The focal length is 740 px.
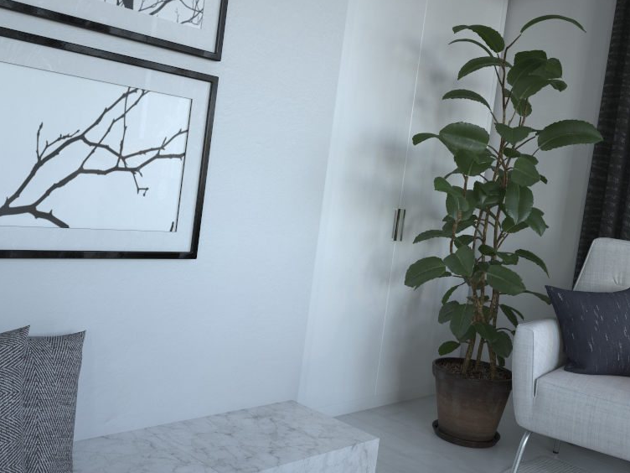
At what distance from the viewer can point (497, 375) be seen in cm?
284

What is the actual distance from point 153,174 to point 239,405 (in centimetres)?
81

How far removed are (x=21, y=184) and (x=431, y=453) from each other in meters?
1.66

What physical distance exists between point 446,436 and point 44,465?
5.15ft

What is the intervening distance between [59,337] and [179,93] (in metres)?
0.70

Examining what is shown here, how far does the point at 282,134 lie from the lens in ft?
7.63

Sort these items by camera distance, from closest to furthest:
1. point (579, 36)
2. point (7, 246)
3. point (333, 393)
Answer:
point (7, 246) → point (333, 393) → point (579, 36)

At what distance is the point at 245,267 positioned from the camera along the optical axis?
2.30m

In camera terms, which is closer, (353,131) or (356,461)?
(356,461)

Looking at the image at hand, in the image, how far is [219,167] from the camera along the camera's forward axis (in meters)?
2.17

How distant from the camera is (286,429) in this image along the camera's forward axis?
225cm

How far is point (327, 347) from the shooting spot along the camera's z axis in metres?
2.79

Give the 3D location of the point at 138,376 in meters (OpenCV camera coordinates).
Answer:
(-0.49, 0.39, 2.09)

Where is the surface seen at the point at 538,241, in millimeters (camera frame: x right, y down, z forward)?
(969, 23, 3205)

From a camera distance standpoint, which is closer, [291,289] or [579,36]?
[291,289]

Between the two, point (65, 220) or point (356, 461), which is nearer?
point (65, 220)

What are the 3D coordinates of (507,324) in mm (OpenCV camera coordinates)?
(855, 388, 3303)

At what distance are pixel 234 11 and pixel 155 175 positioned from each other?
1.76ft

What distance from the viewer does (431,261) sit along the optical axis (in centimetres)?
266

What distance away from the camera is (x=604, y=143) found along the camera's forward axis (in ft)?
9.50

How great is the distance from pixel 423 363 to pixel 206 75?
175 cm

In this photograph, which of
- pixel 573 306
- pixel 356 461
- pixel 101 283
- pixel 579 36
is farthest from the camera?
pixel 579 36

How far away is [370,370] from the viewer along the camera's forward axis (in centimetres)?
300
